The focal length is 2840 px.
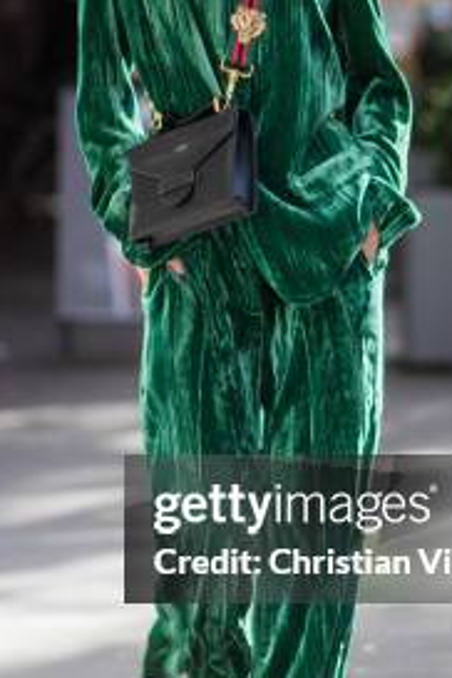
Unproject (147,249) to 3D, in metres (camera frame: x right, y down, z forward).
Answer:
(-0.12, -0.14, 4.45)

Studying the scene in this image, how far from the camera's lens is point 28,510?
26.8 ft

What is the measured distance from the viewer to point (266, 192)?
439 cm

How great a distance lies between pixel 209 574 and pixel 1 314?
886 cm

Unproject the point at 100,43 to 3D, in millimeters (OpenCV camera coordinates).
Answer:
(-201, -473, 4539)

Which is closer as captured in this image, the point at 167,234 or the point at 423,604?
the point at 167,234

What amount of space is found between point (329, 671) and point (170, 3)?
1.08 m

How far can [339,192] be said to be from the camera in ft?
14.4

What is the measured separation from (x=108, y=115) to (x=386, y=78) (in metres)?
0.45

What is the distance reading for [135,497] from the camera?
4797 millimetres

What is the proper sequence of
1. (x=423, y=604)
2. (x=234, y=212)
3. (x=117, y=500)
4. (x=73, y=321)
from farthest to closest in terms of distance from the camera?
1. (x=73, y=321)
2. (x=117, y=500)
3. (x=423, y=604)
4. (x=234, y=212)

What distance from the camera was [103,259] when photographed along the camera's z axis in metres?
11.2

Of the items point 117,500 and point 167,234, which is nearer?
point 167,234

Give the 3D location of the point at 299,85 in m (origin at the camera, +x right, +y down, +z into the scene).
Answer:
(0.11, -0.40, 4.43)

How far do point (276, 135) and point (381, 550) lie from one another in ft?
2.53

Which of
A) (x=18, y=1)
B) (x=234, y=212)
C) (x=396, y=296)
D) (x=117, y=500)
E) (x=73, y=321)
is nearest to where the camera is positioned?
(x=234, y=212)

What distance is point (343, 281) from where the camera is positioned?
447cm

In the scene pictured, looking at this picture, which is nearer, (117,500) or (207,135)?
(207,135)

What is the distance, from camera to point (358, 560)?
4.56m

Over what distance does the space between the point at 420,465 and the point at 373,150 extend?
0.85 m

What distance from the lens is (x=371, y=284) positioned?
4.54m

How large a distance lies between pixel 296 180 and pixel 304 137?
0.08 metres

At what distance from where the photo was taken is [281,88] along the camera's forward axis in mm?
4426
